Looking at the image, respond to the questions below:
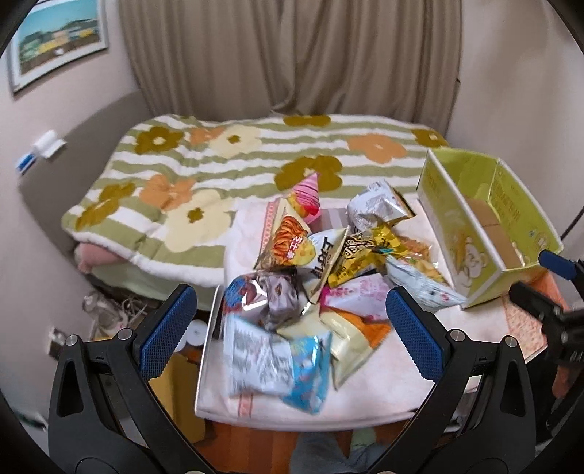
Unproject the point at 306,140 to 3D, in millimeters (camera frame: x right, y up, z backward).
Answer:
(69, 420, -1083)

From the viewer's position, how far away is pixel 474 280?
9.59 inches

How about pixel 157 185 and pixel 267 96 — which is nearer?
pixel 157 185

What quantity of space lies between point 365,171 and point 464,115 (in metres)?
0.90

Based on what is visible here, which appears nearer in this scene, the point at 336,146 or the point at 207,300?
the point at 207,300

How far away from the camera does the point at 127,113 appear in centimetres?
100.7

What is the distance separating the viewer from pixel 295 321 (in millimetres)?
287

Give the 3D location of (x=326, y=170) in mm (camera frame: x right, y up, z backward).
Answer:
(137, 214, -891)

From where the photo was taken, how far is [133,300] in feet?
2.85

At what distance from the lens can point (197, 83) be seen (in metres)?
1.24

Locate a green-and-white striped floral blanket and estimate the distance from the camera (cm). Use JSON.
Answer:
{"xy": [226, 160], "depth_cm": 98.5}

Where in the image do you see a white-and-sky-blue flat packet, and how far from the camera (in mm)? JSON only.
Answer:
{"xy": [270, 361], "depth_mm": 209}

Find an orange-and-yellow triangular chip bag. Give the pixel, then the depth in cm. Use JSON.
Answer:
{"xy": [288, 237], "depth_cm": 31.4}

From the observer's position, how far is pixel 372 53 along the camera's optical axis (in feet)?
3.36

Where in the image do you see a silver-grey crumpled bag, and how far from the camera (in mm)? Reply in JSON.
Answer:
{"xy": [372, 208], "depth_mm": 365}

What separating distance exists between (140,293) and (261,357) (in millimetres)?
822

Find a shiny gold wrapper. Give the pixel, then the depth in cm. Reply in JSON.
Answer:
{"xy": [365, 255], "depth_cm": 30.8}

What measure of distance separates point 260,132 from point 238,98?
1.448 ft

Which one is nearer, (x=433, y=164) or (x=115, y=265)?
(x=433, y=164)

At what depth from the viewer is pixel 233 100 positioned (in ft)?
4.36

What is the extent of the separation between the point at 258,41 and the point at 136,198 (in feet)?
3.71

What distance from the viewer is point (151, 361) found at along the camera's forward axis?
6.1cm

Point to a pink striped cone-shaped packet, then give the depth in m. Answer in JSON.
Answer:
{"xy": [308, 195], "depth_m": 0.406}
